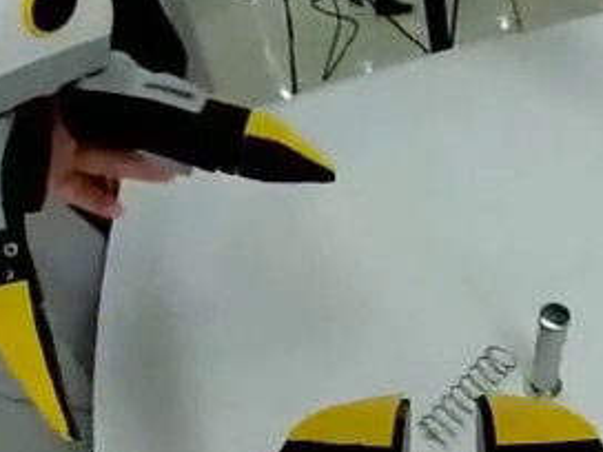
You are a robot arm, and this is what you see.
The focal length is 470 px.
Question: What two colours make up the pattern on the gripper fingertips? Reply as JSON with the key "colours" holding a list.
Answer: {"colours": ["yellow", "black"]}

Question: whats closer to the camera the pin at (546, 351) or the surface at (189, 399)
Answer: the pin at (546, 351)

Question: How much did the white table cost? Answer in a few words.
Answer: Can't tell from the photo.

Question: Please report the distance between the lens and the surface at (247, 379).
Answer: 23.5cm

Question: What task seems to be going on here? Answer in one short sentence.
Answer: Grippers seem to be handling small metal parts on a white table.

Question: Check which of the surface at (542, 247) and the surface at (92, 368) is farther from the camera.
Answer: the surface at (92, 368)

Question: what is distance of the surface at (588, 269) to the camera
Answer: 21.5cm

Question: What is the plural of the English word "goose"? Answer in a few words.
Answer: The plural is "geese".

